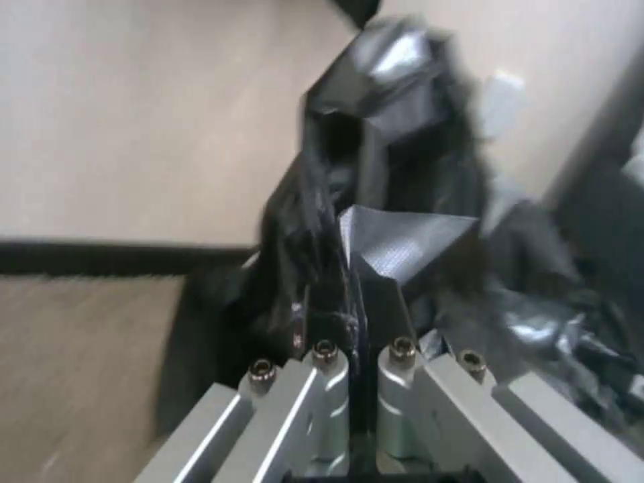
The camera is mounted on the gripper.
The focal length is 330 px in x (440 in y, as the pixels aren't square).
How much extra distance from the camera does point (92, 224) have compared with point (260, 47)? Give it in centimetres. 7.0 cm
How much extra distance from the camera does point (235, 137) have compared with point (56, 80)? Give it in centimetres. 11.1 cm
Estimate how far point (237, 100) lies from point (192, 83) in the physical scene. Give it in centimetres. 6.3 cm
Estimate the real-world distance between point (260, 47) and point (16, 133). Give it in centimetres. 32.3 cm
